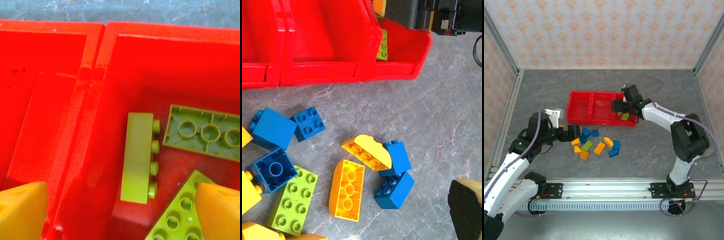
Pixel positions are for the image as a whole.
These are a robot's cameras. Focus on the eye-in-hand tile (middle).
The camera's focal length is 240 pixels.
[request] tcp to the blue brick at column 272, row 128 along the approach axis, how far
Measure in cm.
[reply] 14.0 cm
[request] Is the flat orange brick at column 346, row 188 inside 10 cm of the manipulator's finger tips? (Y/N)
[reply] N
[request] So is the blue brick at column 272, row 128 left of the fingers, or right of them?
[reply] Left
